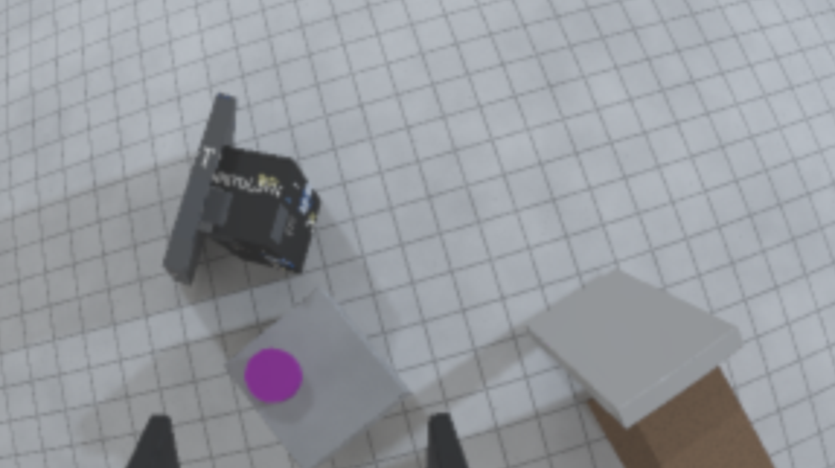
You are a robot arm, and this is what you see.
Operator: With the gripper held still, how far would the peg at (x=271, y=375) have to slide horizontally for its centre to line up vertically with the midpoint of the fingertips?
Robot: 5.6 cm.
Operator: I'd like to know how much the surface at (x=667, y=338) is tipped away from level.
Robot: 63 deg.
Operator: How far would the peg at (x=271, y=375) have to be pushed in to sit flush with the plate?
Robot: 0.9 cm.
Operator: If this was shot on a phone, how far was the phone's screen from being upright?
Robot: 76 deg.
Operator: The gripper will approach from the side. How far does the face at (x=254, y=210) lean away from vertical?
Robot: 90 deg.
